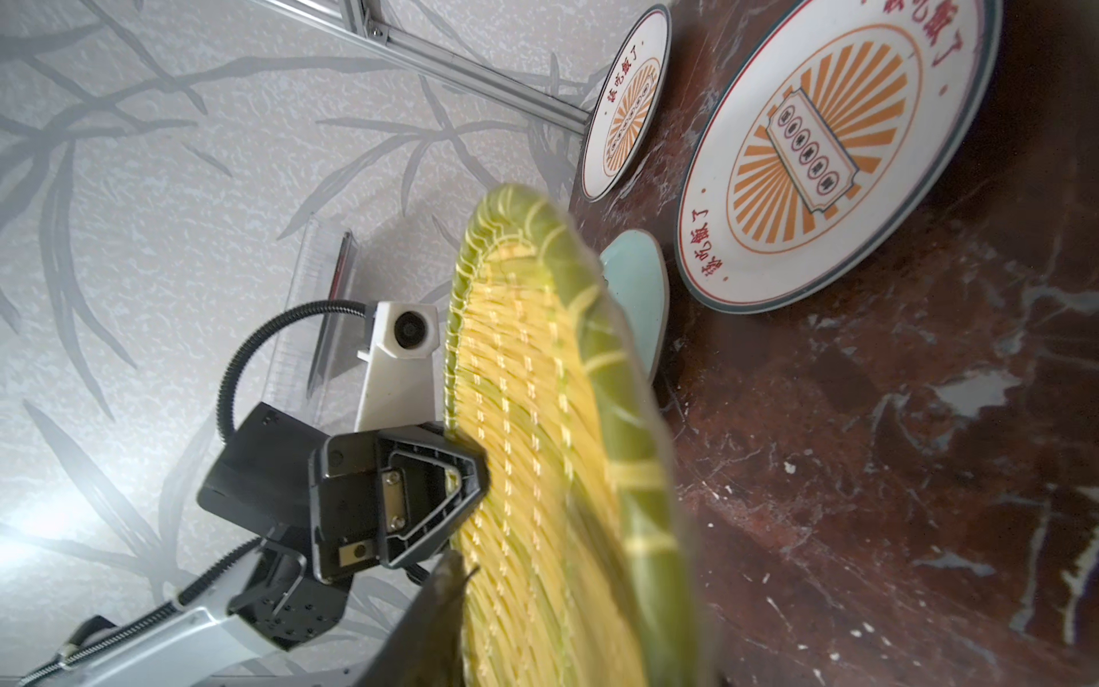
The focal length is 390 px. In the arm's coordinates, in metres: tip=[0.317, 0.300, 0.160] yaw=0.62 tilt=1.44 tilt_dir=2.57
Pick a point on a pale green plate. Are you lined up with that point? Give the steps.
Pale green plate: pixel (639, 284)
Spot straight below the gripper: (950, 609)
Offset right in the image ≈ -0.092 m
Offset up in the image ≈ 0.250 m
Image right, in the arm's axes = (cos(yaw), sin(yaw)) = (cos(0.62), sin(0.62)) = (0.814, 0.581)
Image up, in the arm's axes = (-sin(yaw), cos(yaw)) = (-0.581, 0.814)
Move = offset right · image right + offset up · image up = -0.092 · (0.814, 0.581) + 0.250 · (-0.581, 0.814) = (-0.220, 0.150) m
New position = tip + move = (0.317, 0.300) + (-0.220, 0.150) = (0.097, 0.450) m
Distance to move = √((-0.220)² + 0.150²) = 0.266 m
Lined up (within 0.02 m)? 0.266 ≥ 0.02, so no
